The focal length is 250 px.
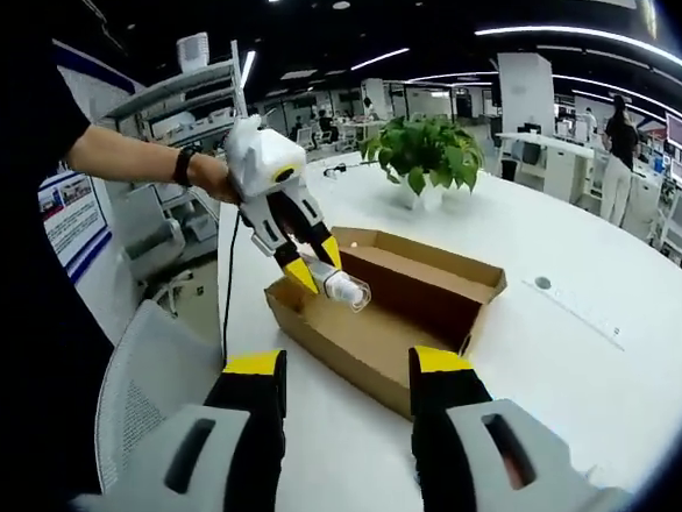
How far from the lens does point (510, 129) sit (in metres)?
3.847

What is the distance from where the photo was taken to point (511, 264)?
1.474 ft

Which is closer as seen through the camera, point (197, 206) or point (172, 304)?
point (172, 304)

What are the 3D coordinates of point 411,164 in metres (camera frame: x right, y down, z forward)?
(0.191, -0.247, 0.615)

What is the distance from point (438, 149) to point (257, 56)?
4.821 meters

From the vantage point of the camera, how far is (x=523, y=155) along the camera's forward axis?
3224mm

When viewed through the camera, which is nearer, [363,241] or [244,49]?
[363,241]

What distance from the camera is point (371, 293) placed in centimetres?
43.2

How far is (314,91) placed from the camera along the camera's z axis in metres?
5.332

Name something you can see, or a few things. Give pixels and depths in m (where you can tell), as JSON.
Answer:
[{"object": "potted plant", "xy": [425, 155], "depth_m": 0.595}, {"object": "box", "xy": [381, 341], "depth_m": 0.363}, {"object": "table", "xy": [579, 341]}]

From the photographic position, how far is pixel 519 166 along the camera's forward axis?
311.9cm

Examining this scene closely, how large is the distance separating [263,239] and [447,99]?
652.7 centimetres

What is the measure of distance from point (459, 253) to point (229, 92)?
11.536 feet

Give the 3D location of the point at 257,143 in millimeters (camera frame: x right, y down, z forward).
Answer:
(-79, -105, 205)

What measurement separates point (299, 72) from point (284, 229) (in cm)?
623.2

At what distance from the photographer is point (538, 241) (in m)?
0.493

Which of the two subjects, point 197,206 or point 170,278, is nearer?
point 170,278

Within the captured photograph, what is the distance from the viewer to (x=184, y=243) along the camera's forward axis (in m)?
1.720
